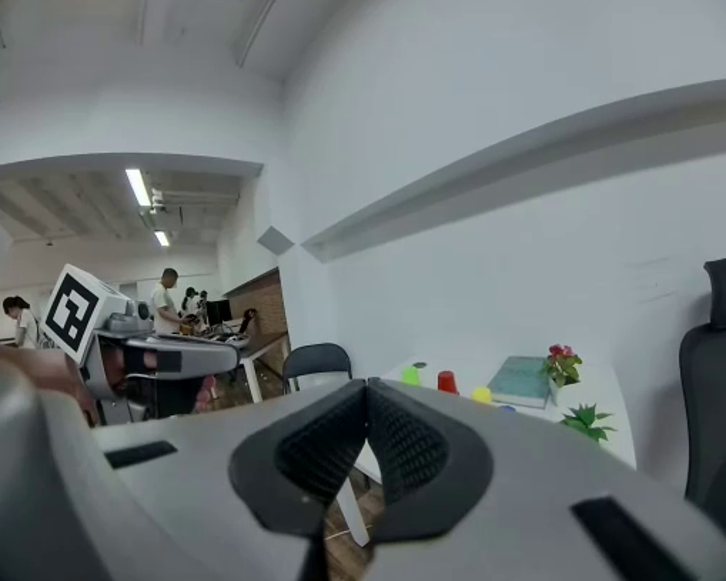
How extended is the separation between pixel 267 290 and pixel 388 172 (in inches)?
94.79

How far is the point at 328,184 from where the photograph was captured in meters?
1.08

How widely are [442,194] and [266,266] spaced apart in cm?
197.3

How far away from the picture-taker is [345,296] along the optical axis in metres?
1.36

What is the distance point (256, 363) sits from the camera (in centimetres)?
341.9

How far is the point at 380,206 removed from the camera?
92.7cm

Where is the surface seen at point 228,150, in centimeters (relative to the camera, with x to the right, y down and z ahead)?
(-93.1, -94.5, 117.5)

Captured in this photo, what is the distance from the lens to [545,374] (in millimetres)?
499

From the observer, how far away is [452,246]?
800 mm

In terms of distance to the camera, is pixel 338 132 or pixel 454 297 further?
pixel 338 132

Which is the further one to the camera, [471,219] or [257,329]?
[257,329]

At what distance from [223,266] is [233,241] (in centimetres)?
153.7

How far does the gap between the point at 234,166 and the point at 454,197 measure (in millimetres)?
1488

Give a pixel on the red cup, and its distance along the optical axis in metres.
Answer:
(447,381), 0.592 metres

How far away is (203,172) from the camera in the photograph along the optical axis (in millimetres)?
1236

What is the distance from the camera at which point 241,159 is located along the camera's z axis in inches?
48.40

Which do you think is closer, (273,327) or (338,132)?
(338,132)

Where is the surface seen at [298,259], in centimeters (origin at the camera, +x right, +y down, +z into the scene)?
(-43.8, -21.1, 143.0)
